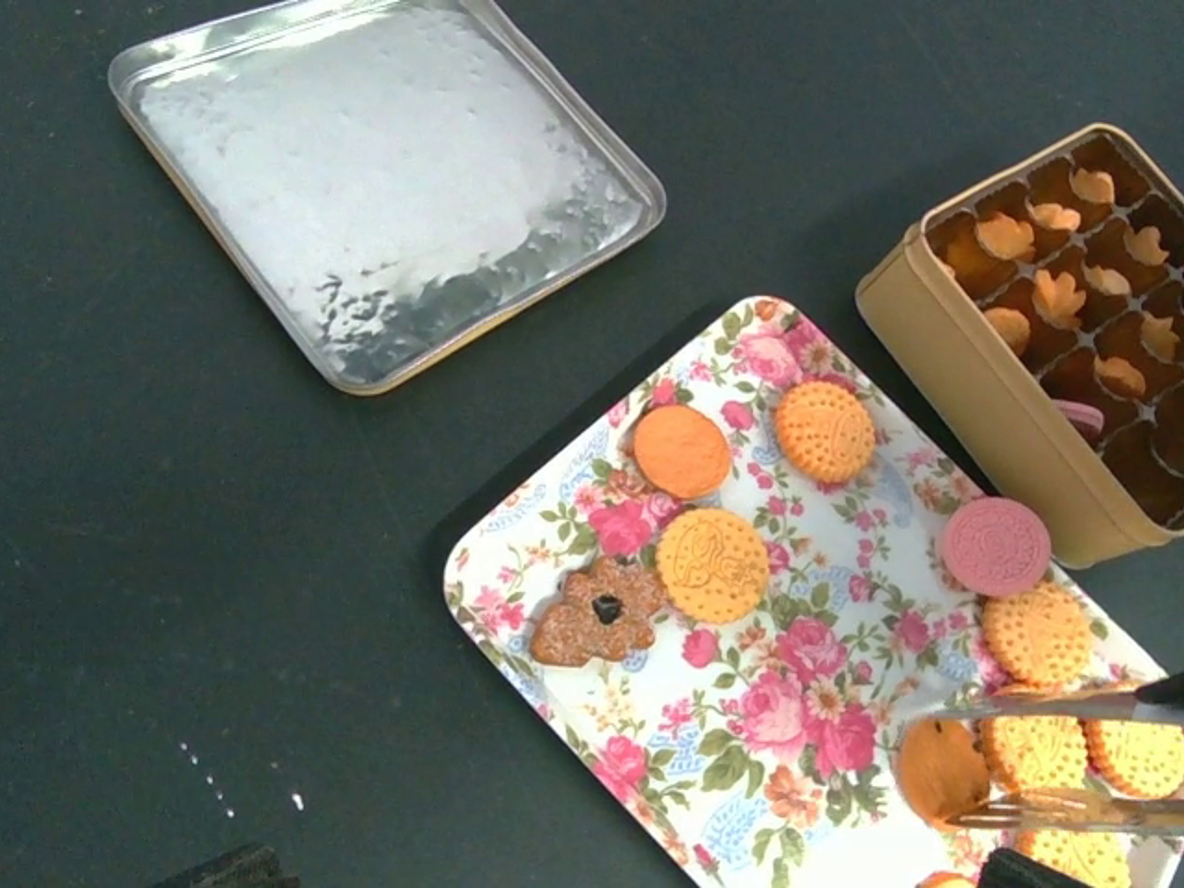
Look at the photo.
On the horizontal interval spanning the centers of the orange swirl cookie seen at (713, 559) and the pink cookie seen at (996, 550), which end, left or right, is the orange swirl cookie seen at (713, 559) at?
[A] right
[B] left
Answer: [B] left
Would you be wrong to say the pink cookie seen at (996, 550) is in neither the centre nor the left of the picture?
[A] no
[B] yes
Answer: [A] no
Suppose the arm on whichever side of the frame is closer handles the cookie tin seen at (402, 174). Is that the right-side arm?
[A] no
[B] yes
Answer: [A] no
